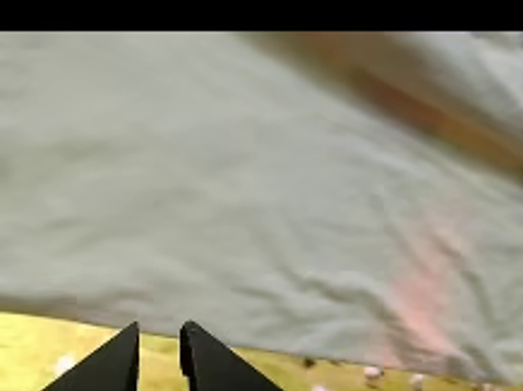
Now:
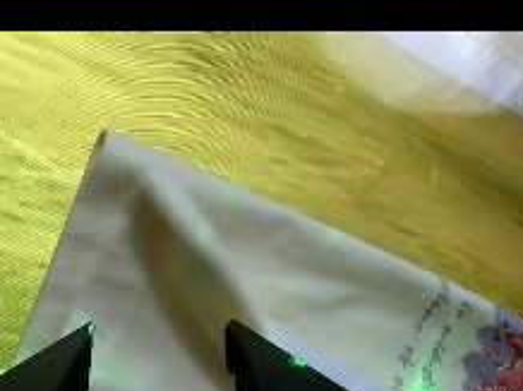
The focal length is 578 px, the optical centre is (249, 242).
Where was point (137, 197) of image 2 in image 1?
out of view
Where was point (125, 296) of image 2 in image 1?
out of view
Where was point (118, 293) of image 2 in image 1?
out of view
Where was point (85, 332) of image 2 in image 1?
on the gripper
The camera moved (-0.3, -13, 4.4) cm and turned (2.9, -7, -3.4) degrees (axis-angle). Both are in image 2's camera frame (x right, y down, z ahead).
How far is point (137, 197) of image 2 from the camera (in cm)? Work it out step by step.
Same point in image 1: out of view, so can't triangulate
Depth ≈ 20.1 cm
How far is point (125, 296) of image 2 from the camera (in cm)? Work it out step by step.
Same point in image 1: out of view, so can't triangulate
Depth ≈ 20.4 cm
